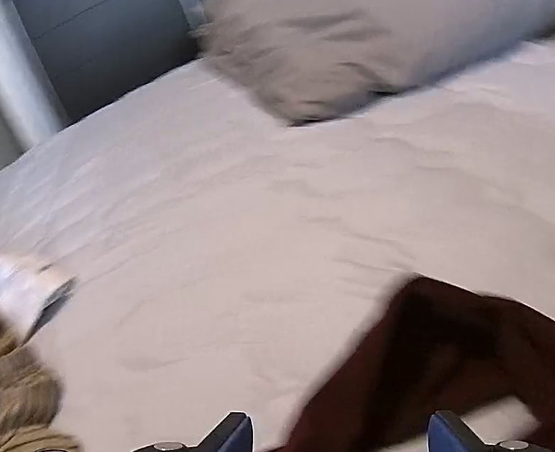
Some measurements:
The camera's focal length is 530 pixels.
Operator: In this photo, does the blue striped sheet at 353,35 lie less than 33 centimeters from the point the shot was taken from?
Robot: no blue striped sheet in this image
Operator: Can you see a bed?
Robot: yes
